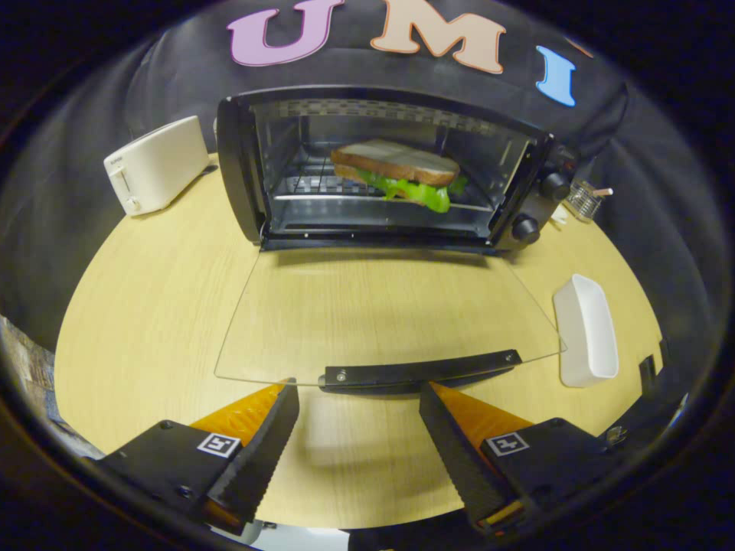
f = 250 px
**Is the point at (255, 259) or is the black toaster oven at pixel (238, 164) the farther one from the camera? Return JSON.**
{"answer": "point at (255, 259)"}

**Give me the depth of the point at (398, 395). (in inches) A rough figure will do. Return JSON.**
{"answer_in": 7}

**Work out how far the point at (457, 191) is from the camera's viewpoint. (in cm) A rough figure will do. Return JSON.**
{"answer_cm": 25}

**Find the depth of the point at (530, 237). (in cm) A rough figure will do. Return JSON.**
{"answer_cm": 24}

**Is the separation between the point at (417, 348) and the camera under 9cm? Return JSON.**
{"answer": false}

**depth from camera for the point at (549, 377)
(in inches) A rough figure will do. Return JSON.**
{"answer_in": 7}

